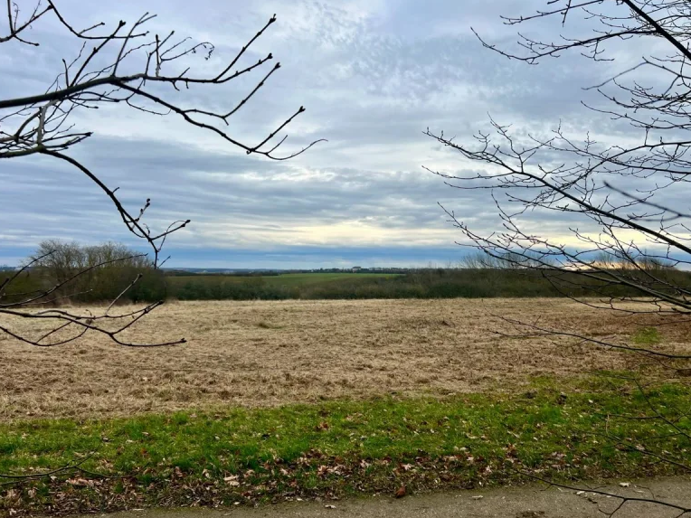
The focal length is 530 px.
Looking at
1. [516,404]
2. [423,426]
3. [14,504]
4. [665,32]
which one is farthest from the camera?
[516,404]

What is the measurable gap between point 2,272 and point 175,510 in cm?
393

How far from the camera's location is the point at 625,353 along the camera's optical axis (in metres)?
14.3

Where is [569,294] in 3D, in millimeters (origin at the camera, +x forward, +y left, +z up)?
(2949, -1248, -198)

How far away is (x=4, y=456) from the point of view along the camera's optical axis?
20.6ft

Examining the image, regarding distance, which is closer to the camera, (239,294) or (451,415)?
(451,415)

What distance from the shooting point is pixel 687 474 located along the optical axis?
5.98 metres

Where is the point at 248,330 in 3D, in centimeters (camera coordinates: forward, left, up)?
(2231, 412, -304)

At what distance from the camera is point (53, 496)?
17.1 ft

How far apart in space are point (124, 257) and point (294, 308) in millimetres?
27078

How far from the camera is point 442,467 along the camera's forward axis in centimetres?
607

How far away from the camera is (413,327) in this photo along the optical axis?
22.1 meters

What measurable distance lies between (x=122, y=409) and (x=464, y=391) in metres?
6.41

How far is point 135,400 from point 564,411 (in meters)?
7.46

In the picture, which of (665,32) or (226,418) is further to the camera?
(226,418)

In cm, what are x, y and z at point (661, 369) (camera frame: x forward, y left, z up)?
(1196, -715, -250)

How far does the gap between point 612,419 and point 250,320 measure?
1890 centimetres

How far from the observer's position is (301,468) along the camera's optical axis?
19.7 feet

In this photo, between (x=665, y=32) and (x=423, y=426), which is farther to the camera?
(x=423, y=426)

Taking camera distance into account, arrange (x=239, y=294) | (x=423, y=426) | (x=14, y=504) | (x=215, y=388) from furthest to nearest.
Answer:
(x=239, y=294) > (x=215, y=388) > (x=423, y=426) > (x=14, y=504)

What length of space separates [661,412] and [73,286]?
28.2 feet

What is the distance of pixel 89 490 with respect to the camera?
5331mm

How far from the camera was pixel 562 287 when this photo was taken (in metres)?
2.72
